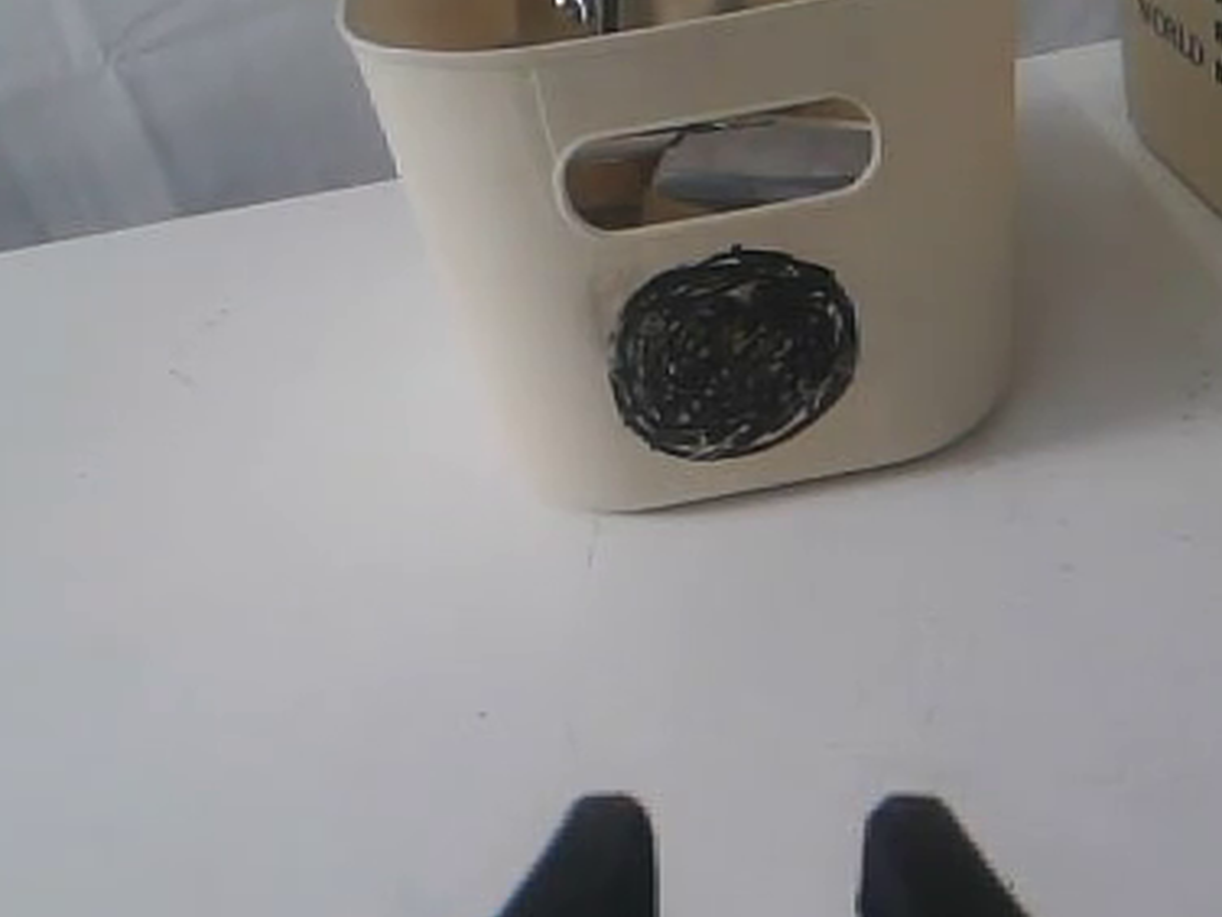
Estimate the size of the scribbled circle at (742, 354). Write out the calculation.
Physical span ≈ 7.1 cm
Edge pixels: (612, 354), (856, 354)
Span in the image = 856 − 612 = 244 px
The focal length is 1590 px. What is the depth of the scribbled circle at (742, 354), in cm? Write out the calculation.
Distance from the camera = focal length × physical span ÷ span in the image = 1590 × 7.1 ÷ 244 = 46.3 cm
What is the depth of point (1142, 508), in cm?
46.2
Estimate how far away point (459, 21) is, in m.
0.581
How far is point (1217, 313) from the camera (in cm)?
54.1
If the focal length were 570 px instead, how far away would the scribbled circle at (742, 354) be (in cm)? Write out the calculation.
Distance from the camera = focal length × physical span ÷ span in the image = 570 × 7.1 ÷ 244 = 16.6 cm
